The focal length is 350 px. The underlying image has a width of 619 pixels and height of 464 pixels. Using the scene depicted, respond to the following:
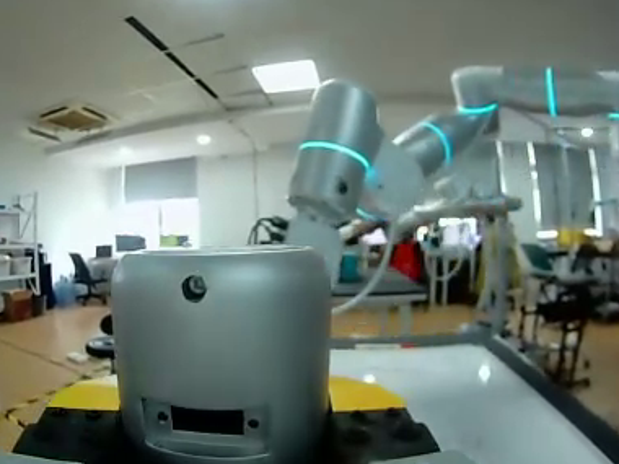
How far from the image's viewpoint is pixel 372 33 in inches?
99.34

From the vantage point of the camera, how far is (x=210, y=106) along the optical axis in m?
3.857

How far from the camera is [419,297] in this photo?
1637 millimetres

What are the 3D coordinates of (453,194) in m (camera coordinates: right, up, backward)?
(0.739, 0.183, -1.641)

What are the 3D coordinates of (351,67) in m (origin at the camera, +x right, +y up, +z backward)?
(0.474, 1.603, -3.135)

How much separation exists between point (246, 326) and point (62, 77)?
3572mm

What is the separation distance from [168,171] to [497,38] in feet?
16.404

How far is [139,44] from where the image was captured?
7.374 ft

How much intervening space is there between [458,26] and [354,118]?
271.7cm

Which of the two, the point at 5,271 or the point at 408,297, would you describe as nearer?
the point at 408,297

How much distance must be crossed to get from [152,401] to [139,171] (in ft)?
19.709

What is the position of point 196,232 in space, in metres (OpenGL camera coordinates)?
(-1.766, -0.002, -5.206)

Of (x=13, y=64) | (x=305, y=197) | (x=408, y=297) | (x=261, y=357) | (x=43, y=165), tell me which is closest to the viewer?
(x=261, y=357)

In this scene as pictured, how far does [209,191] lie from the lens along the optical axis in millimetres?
5219

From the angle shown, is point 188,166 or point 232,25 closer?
point 232,25

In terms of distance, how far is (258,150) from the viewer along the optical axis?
518.6cm

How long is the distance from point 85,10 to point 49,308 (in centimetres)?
414.7

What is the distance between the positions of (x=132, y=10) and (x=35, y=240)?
144.38 inches

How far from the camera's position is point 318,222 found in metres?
0.433

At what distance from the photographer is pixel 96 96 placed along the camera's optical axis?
3.008 meters

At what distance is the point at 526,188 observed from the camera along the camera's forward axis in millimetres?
4221

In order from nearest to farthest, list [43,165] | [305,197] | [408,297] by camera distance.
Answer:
[305,197] < [408,297] < [43,165]

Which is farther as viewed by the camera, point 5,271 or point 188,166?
point 188,166
